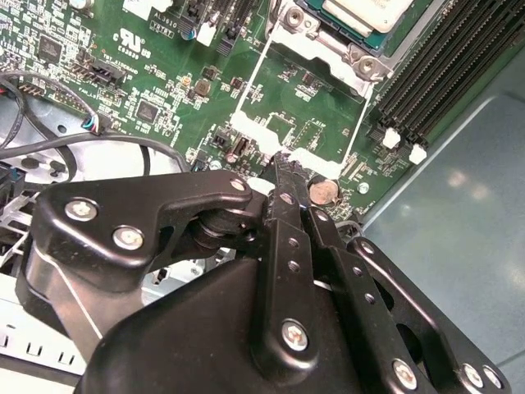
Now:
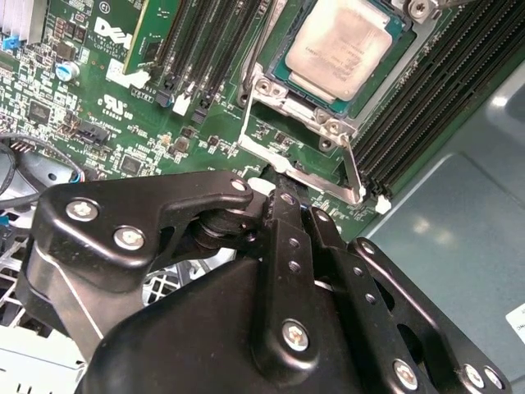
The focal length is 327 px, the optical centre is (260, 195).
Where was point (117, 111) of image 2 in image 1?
[134, 48]
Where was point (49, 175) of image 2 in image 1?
[59, 127]
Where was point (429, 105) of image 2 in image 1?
[473, 40]
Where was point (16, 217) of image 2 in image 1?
[24, 172]
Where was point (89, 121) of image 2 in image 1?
[104, 59]
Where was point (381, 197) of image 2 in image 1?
[415, 145]
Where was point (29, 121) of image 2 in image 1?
[38, 60]
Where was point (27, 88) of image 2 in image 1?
[37, 20]
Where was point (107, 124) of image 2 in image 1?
[122, 63]
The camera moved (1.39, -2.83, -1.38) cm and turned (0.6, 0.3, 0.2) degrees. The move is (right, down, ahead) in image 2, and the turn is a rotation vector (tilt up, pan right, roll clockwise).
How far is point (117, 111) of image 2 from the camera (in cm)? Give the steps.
Match in image 1: (134, 48)
Lens distortion: small
Without the rotation = (134, 48) rotated by (-0.6, -0.3, -0.2) degrees = (132, 52)
Shift in y = 52 - 111 = -59 px
Pixels from centre = 52 - 195 = -143 px
Depth = (focal length · move down - pixels from centre · move ahead) / shift = (327 · (-2.83) - (-143) · (-1.38)) / (-59) = (-925.41 - 197.34) / (-59) = -1122.75 / (-59) = 19.0 cm
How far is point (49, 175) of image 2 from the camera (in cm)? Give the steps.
Match in image 1: (59, 127)
Lens distortion: small
Without the rotation = (59, 127) rotated by (-0.6, -0.3, -0.2) degrees = (57, 131)
Shift in y = 131 - 175 = -44 px
Pixels from centre = 131 - 195 = -64 px
Depth = (focal length · move down - pixels from centre · move ahead) / shift = (327 · (-2.83) - (-64) · (-1.38)) / (-44) = (-925.41 - 88.32) / (-44) = -1013.73 / (-44) = 23.0 cm
